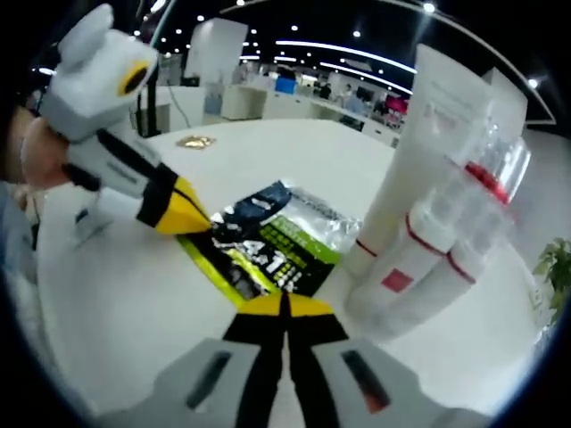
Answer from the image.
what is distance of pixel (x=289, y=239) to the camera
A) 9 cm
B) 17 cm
B) 17 cm
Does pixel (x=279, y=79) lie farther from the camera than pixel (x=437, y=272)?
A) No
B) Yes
B) Yes
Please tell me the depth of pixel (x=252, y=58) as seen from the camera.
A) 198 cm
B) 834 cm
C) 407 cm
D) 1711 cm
C) 407 cm
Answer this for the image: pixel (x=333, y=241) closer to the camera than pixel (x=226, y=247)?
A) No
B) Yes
A) No
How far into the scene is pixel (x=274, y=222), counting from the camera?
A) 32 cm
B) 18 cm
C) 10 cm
B) 18 cm
